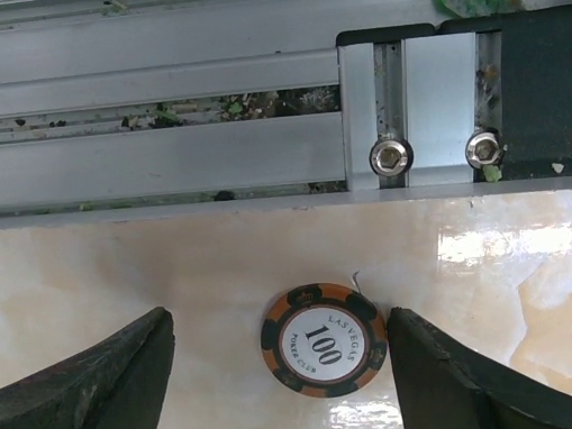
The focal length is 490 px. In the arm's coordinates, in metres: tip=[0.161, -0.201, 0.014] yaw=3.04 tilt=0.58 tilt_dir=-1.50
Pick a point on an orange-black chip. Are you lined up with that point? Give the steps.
Orange-black chip: at (324, 339)
Spot straight below the gripper: (284, 313)
Offset right in the image ≈ 0.013 m
Offset up in the image ≈ -0.009 m
Image right, in the arm's axes = (cos(yaw), sin(yaw)) = (cos(3.04), sin(3.04)) = (-0.995, 0.101)
Image up, in the arm's axes = (-sin(yaw), cos(yaw)) = (-0.101, -0.995)
Move = offset right × image right + offset up × image up = 0.013 × (-0.995, 0.101) + (-0.009) × (-0.101, -0.995) = (-0.012, 0.010) m
New position = tip + move = (0.161, -0.201) + (-0.012, 0.010) = (0.149, -0.191) m
Length of the move = √((-0.012)² + 0.010²) = 0.016 m
Lined up (within 0.02 m)? 0.016 < 0.02, so yes
